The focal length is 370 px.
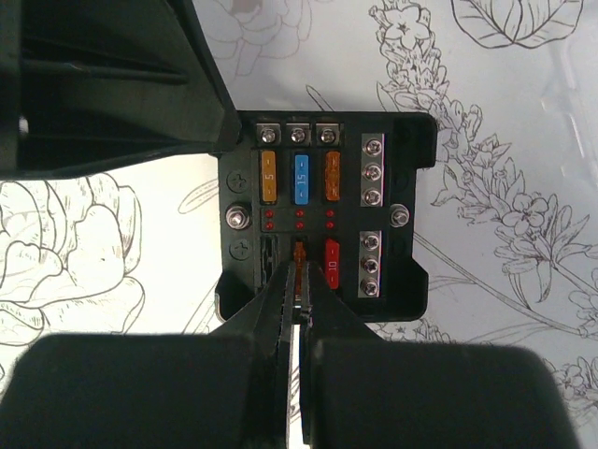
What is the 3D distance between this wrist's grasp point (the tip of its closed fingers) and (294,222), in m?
0.020

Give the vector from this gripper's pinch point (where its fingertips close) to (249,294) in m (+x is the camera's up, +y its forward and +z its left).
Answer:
(-0.011, 0.011, 0.017)

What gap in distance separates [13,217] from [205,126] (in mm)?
120

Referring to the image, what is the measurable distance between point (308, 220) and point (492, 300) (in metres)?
0.113

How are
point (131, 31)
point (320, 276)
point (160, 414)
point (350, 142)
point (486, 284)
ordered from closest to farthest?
1. point (160, 414)
2. point (131, 31)
3. point (320, 276)
4. point (350, 142)
5. point (486, 284)

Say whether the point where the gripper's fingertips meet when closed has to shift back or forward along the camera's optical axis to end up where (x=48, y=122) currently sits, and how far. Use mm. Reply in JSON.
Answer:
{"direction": "back", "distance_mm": 66}

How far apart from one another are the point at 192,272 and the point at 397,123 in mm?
117

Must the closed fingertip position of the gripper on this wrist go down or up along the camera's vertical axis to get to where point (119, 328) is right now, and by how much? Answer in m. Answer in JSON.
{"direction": "down", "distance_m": 0.033}

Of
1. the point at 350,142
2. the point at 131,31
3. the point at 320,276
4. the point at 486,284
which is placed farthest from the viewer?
the point at 486,284

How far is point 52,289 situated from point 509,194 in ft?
0.756

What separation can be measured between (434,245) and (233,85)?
4.87 inches

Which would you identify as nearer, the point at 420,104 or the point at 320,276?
the point at 320,276

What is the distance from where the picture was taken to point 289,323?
8.6 cm

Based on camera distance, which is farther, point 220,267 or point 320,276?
point 220,267

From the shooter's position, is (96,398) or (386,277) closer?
(96,398)

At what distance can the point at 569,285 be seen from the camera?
0.192m

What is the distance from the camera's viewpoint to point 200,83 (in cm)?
11.0

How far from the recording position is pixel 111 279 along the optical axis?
0.179m

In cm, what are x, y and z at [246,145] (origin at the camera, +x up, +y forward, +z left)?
(3.3, 14.8, 2.2)

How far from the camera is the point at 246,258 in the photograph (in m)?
0.157

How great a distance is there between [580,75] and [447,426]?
0.677 feet

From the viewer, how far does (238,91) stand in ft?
0.545

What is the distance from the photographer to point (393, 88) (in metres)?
0.169

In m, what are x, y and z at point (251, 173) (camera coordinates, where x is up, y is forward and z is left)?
(0.021, 0.146, 0.020)

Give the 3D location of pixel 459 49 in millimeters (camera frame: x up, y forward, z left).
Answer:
(82, 167, -72)

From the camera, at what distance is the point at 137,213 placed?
17.4 cm

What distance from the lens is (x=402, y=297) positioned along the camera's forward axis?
0.525 ft
